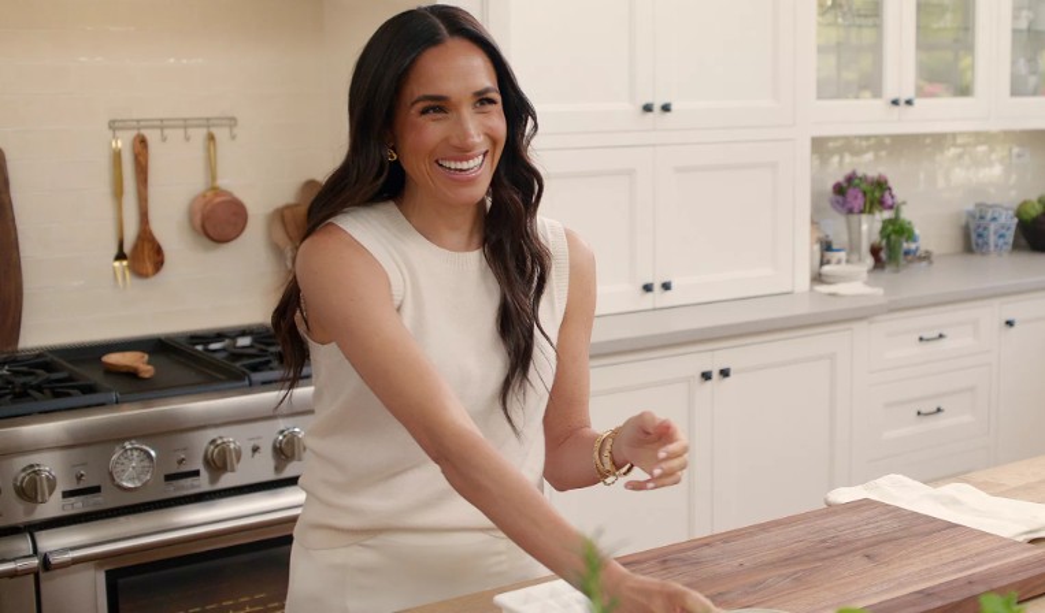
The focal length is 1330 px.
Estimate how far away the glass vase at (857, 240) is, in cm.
440.6
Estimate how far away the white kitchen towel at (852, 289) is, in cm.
393.9
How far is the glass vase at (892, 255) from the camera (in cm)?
451.2
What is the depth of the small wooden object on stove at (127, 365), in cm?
297.3
